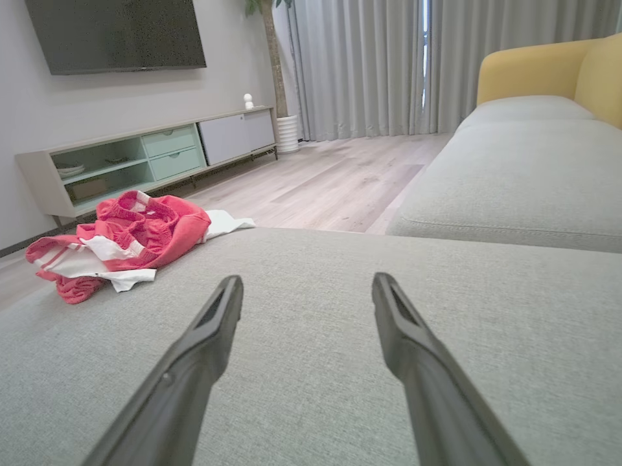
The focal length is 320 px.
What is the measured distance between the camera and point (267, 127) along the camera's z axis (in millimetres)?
3046

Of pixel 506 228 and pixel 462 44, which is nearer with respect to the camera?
pixel 506 228

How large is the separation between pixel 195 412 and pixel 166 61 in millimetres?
2862

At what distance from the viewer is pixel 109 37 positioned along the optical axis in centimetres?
203.0

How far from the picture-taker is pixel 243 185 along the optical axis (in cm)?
244.2

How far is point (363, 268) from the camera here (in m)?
0.352

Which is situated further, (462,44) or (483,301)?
(462,44)

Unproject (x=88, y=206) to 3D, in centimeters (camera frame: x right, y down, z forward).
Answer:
(-126.2, -15.4, 177.2)

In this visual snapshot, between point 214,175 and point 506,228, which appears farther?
point 214,175

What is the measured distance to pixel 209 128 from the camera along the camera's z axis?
2421 millimetres

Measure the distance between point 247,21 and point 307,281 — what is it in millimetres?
3595

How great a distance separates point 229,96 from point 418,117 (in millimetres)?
1946

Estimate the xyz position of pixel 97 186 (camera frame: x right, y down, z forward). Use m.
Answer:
(-1.341, -0.296, 1.976)

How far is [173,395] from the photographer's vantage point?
0.063 m

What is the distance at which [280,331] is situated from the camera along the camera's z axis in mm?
272

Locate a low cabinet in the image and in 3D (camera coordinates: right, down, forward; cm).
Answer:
(146, 156), at (-105.2, -49.0, 204.6)

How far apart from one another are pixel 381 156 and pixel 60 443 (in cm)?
276.7

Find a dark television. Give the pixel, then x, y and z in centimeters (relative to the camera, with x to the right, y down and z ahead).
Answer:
(115, 32), at (-125.2, -128.6, 205.6)

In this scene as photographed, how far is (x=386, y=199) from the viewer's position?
1.735m
